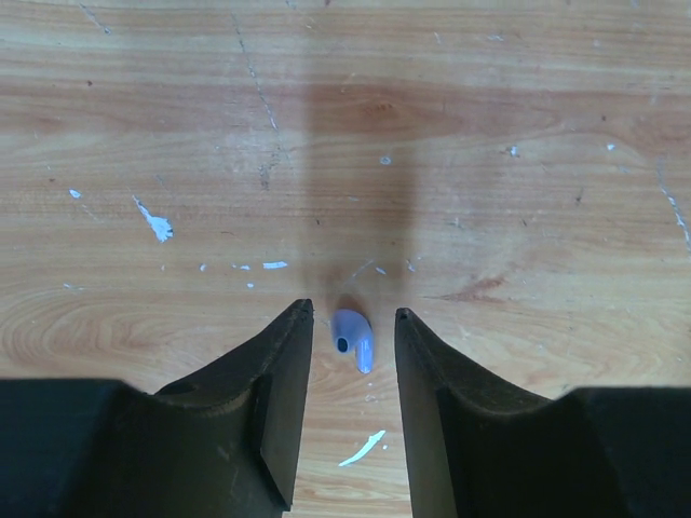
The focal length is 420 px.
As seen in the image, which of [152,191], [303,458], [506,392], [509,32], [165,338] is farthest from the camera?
[303,458]

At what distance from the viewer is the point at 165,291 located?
0.159 meters

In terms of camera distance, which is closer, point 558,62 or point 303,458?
point 558,62

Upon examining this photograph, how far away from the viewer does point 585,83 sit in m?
0.120

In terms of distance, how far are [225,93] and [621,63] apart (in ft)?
0.373

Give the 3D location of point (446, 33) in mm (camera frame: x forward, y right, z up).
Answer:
(115, 26, 63)

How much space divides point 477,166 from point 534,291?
2.14 inches

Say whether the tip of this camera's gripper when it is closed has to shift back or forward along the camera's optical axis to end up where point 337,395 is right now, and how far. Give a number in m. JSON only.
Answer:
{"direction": "forward", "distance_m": 0.035}

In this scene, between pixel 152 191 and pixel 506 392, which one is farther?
pixel 152 191

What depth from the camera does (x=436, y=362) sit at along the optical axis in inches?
3.66

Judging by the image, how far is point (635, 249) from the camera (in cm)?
14.6

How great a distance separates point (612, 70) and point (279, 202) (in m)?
0.106

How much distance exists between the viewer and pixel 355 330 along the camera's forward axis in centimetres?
15.3

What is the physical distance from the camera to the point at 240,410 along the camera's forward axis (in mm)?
61

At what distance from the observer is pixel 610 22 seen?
0.113 meters

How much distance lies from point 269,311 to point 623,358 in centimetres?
14.4

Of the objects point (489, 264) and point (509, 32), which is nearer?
point (509, 32)

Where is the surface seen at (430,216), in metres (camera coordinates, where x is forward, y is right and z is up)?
(0.141, 0.026, 0.016)

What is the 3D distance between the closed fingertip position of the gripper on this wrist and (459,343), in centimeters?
4.9

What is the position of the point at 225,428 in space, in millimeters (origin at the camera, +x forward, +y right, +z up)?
(54, -16, -21)

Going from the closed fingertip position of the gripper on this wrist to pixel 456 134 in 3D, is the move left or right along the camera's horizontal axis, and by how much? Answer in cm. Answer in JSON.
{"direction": "right", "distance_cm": 3.2}

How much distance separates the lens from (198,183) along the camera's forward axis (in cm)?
13.8

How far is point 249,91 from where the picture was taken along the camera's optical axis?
123 millimetres

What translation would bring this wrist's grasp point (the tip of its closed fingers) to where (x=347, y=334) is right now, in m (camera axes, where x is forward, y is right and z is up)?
(0.001, -0.001, -0.007)

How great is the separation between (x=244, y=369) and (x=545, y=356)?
132 millimetres

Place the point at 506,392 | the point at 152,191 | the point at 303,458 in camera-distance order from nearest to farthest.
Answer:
the point at 506,392 → the point at 152,191 → the point at 303,458

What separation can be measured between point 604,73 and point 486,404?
0.343 ft
